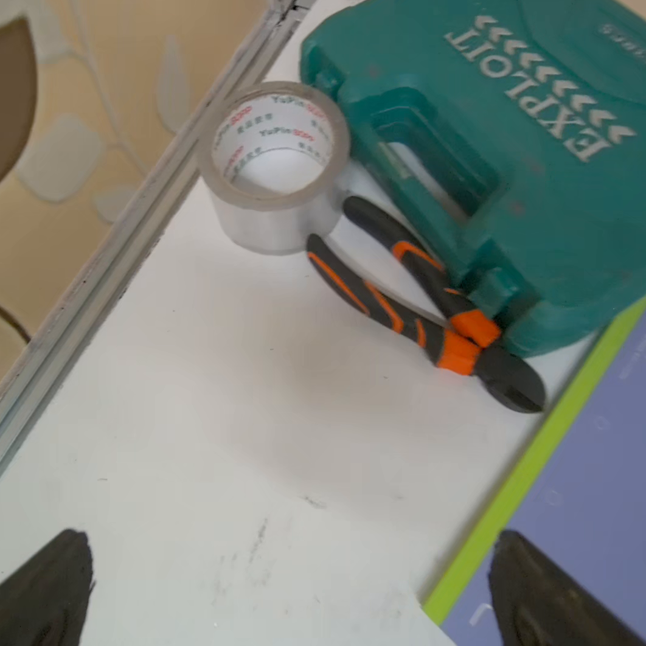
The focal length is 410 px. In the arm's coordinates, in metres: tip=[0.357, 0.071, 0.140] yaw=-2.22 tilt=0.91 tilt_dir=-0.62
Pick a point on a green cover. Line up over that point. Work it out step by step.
Green cover: pixel (505, 502)
Where the gripper would land: (299, 536)
Error right in the image ≈ 0.104 m
Error up in the image ≈ 0.014 m
Image right, in the arm's axes = (cos(yaw), sin(yaw)) = (cos(-2.22), sin(-2.22)) = (-0.605, -0.797)
Image up, in the arm's axes = (-sin(yaw), cos(yaw)) = (0.797, -0.605)
Move = error right × image right + error up × image up = 0.104 × (-0.605, -0.797) + 0.014 × (0.797, -0.605) = (-0.052, -0.091) m
New position = tip + move = (0.357, 0.071) + (-0.052, -0.091) = (0.305, -0.020) m
Distance to move = √((-0.052)² + (-0.091)²) = 0.105 m
Lined up to begin with (within 0.02 m)? 0.105 ≥ 0.02, so no
